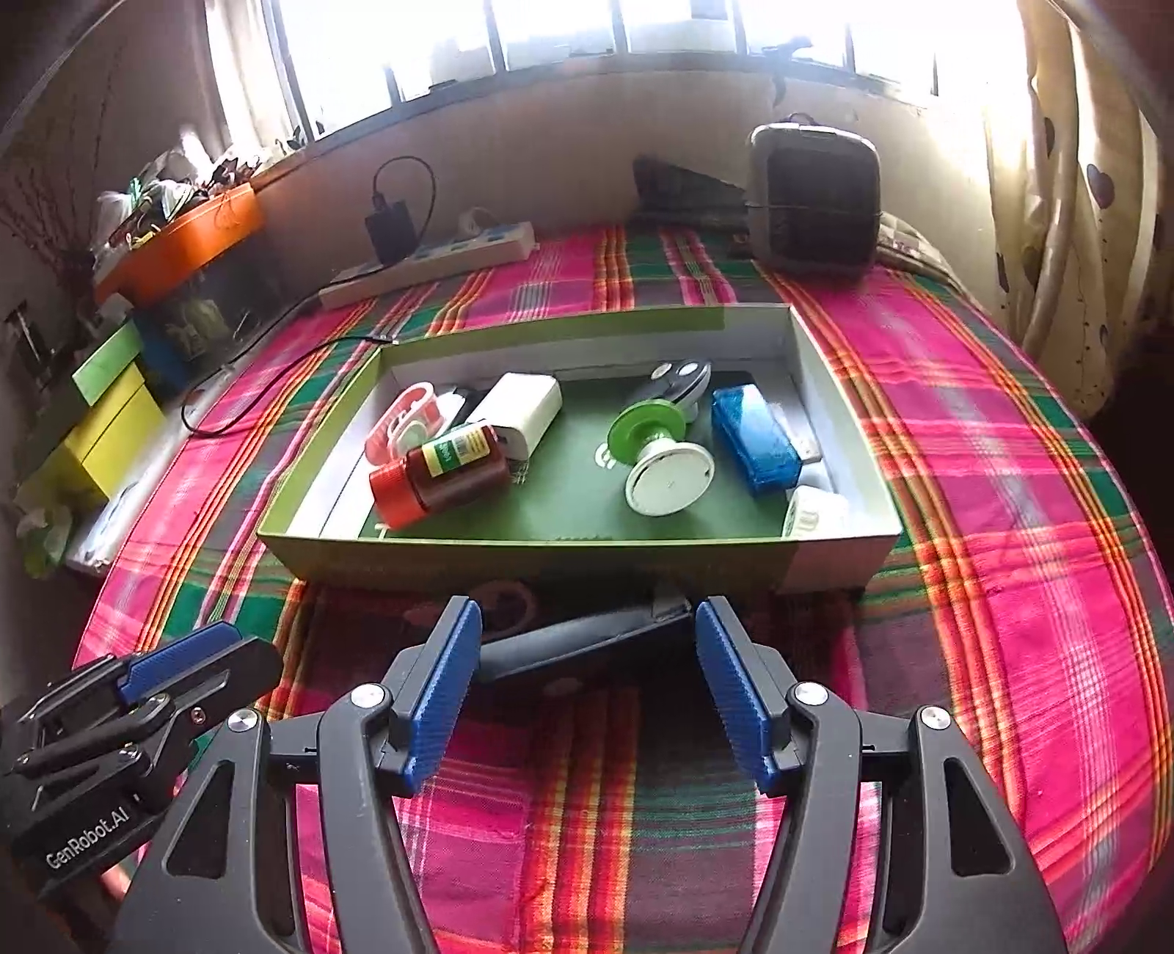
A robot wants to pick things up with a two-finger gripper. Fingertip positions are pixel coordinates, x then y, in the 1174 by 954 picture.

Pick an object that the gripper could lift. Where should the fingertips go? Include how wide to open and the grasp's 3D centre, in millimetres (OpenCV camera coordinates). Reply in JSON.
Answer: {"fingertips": [[570, 518], [768, 482]], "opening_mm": 80, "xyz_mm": [34, 3, 171]}

